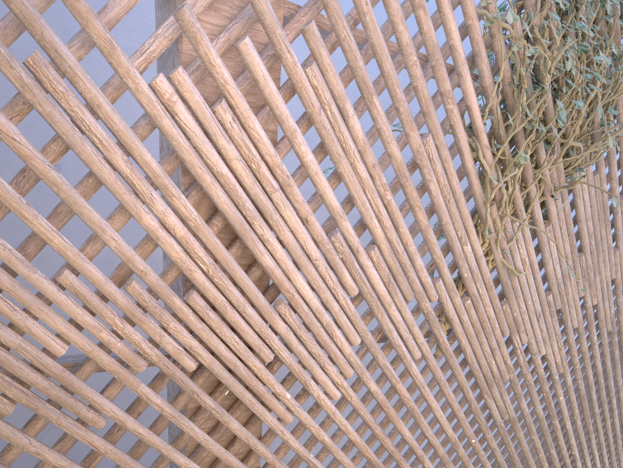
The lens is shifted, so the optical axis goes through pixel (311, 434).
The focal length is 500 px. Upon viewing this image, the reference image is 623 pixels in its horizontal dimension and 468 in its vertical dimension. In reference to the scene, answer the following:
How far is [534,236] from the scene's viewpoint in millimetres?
1947

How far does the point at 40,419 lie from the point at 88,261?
0.36 meters

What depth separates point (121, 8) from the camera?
918 mm

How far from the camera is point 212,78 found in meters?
1.02

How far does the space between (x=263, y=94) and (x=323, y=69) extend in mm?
166

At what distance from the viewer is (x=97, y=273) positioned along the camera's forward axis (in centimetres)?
101

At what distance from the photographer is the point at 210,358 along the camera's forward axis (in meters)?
1.23

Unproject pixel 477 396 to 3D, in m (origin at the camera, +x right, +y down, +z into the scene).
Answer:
(0.72, -0.17, 2.17)

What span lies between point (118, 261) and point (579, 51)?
2017mm

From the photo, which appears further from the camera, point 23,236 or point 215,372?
point 23,236

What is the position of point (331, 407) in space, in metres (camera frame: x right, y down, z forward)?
(0.06, -0.09, 1.54)

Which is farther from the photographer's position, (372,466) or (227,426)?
(372,466)

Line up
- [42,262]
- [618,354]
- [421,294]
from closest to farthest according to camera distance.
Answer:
[421,294] < [42,262] < [618,354]

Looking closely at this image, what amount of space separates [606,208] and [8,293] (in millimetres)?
2231

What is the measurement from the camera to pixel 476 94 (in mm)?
1499

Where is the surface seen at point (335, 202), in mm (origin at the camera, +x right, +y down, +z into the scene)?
(61, -594, 1274)

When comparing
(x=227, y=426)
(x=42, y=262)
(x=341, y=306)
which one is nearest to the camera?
(x=227, y=426)

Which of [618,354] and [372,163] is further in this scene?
[618,354]

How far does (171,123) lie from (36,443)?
0.71m

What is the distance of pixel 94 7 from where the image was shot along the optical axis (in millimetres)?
2031

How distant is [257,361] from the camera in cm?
132

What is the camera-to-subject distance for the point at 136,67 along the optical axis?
0.96 metres

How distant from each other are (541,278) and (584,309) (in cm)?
59
